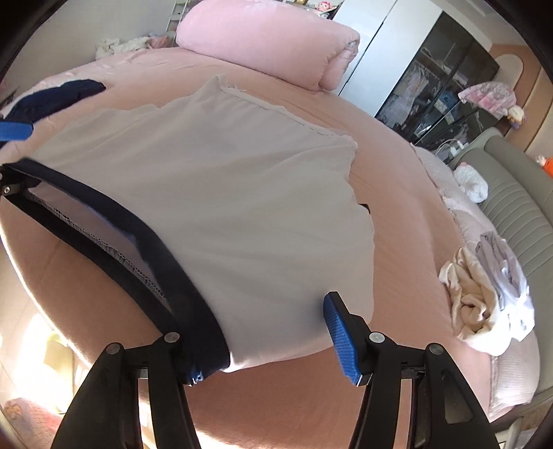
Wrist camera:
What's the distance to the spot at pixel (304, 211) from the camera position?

17.3 cm

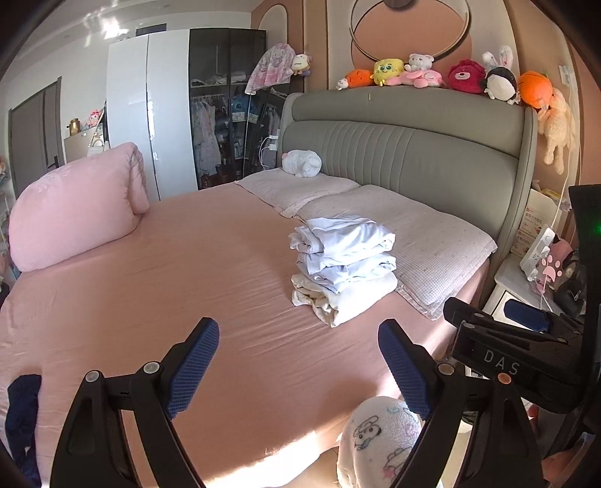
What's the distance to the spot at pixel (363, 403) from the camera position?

27.7 cm

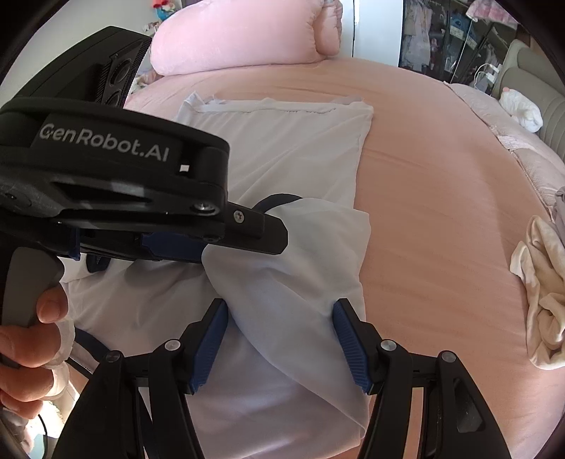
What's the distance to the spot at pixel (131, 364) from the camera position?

6.1 cm

